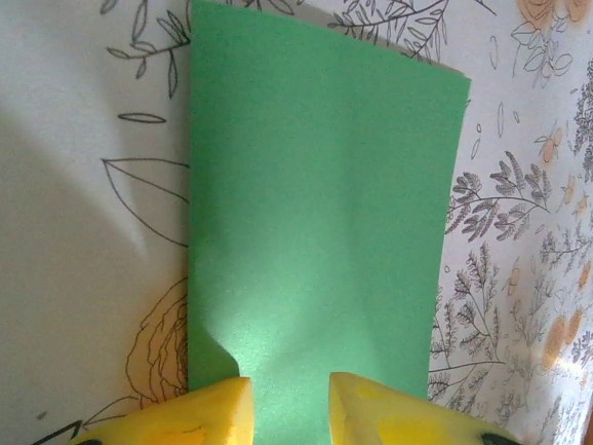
how far left right up down to get on the green sheet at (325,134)
[metres] Right 0.008m; up 0.055m
Along the approach axis only, how far from the fingertips to the green sheet in metres? 0.023m
